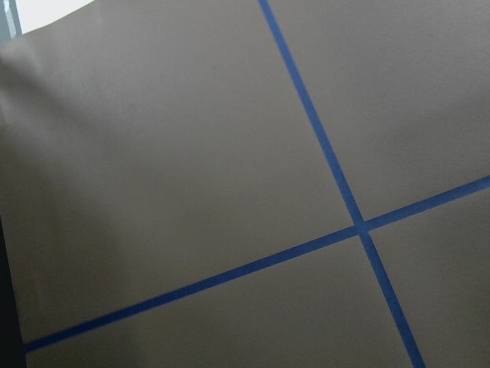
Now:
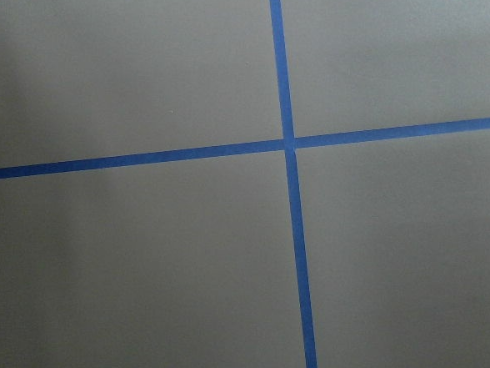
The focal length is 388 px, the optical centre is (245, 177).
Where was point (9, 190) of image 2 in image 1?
[124, 331]
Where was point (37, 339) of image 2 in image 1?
out of view
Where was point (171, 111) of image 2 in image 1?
[247, 226]
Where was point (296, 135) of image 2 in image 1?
[365, 219]
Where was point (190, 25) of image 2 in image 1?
[246, 150]
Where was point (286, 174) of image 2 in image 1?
[367, 257]
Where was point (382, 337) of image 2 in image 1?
out of view
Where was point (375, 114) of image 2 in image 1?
[432, 181]
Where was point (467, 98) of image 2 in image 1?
out of view
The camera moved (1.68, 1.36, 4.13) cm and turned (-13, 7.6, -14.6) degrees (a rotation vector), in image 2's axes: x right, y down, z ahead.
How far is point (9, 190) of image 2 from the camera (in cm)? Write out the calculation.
Same point in image 1: (124, 331)
Lens distortion: small
Without the rotation = (124, 331) rotated by (13, -7.6, 14.6) degrees = (49, 201)
Shift in x = 49 - 9 = 40 px
Pixels from centre = 49 - 245 = -196 px
Depth = (focal length * move right - pixels from centre * move ahead) / shift = (388 * 1.68 - (-196) * 4.13) / 40 = (651.84 - (-809.48)) / 40 = 1461.32 / 40 = 36.5 cm
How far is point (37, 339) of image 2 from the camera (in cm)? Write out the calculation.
Same point in image 1: out of view, so can't triangulate
Depth by eye ~ 36.6 cm
